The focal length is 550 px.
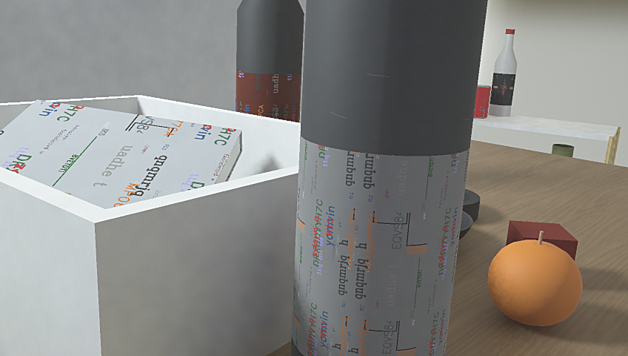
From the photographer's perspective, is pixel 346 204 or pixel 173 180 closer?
pixel 346 204

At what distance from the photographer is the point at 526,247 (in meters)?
0.412

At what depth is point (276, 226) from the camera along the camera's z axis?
34.7 cm

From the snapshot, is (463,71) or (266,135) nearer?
(463,71)

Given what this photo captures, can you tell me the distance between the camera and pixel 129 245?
10.34 inches

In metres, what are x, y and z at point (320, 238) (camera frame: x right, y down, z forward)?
(0.003, 0.030, 0.272)

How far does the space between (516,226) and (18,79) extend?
85.7cm

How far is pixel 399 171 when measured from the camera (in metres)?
0.250

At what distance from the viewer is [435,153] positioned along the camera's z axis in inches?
9.92

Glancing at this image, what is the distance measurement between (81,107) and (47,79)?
1.636 feet

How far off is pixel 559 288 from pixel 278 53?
0.445 m

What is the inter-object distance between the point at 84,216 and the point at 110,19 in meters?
0.907

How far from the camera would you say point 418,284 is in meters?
0.267

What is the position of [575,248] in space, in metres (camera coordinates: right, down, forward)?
(0.225, 0.060, 0.477)

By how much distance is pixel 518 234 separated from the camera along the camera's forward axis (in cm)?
49.2

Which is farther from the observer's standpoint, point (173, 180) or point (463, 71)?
point (173, 180)

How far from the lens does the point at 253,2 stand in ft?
2.261
